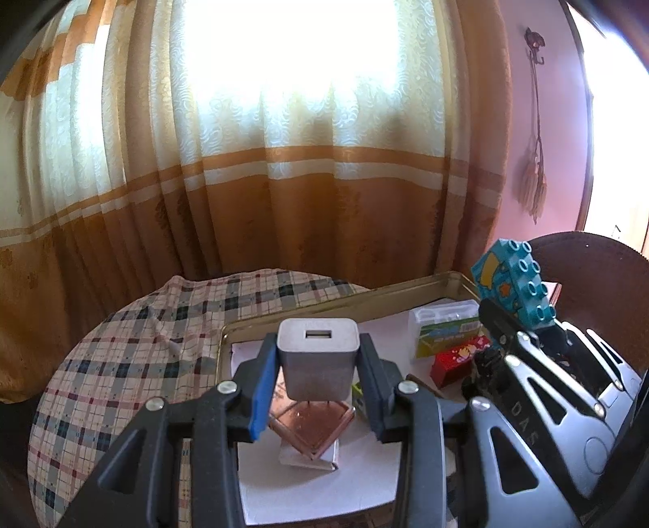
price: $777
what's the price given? $777
Find which of the small red box at column 458, row 362 and the surface at column 226, row 123 lies farther from the camera. surface at column 226, row 123
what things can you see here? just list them charger, tray, small boxes, checked cloth, curtains, black gripper
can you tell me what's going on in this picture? a black gripper is holding a white usb charger over a tray of small items, with a checked cloth and curtains behind it.
